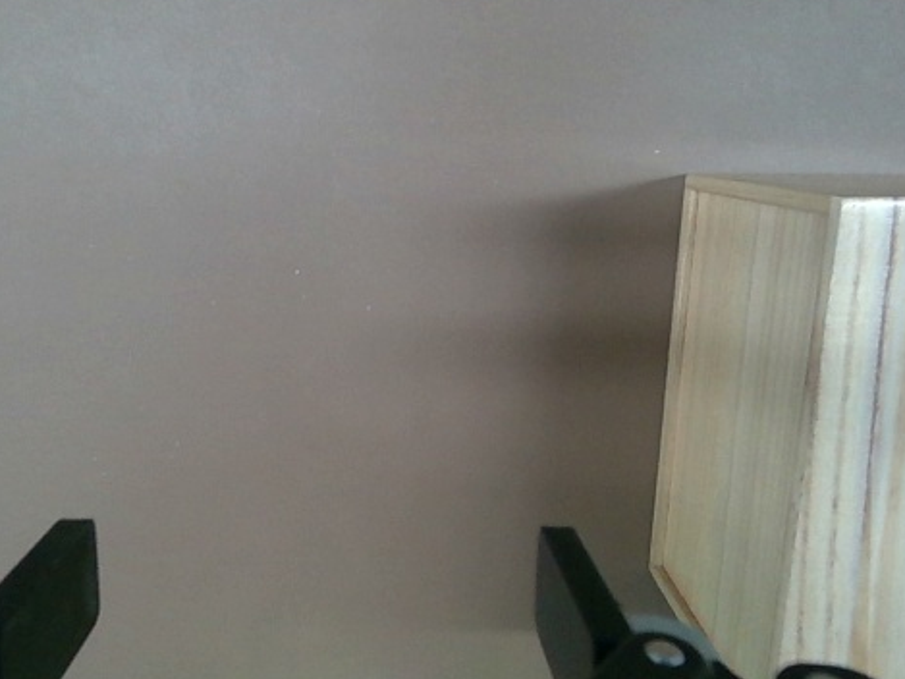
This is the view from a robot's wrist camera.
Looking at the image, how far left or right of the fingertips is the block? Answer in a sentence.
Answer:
The side-to-side move that centers the gripper on the block is 26.5 cm right.
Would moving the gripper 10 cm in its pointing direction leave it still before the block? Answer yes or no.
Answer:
Yes.
